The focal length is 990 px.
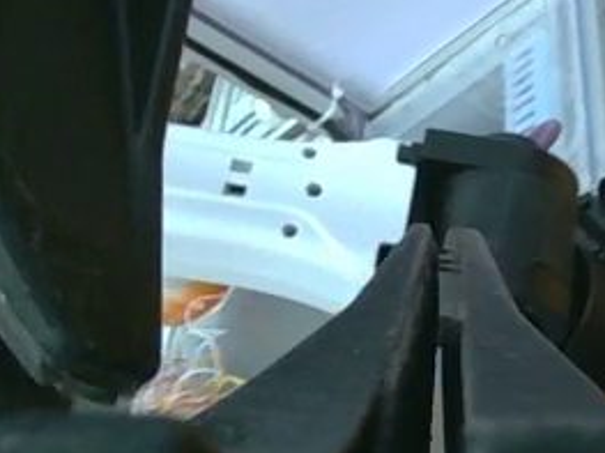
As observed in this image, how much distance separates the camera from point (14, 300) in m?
0.10

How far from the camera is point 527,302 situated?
36.2 cm

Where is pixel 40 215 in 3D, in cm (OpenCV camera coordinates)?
(-2.3, -0.1, 9.5)

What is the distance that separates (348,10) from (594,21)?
202 millimetres

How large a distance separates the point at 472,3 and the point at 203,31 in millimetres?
197

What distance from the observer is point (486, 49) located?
2.257 ft

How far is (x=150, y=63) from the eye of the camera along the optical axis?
0.12m

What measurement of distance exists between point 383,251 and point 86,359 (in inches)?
10.72

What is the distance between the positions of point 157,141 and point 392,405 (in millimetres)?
44

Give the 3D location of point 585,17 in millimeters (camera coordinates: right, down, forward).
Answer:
(181, -133, 604)

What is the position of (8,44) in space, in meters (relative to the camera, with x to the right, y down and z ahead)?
(-0.028, -0.018, 0.101)

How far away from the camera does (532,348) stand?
0.314 feet

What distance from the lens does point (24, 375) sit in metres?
0.11

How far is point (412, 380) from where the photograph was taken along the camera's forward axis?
0.09 meters

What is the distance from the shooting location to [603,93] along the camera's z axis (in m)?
0.56

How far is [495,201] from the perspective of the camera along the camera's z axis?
0.37m

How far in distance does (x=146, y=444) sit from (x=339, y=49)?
0.74 m
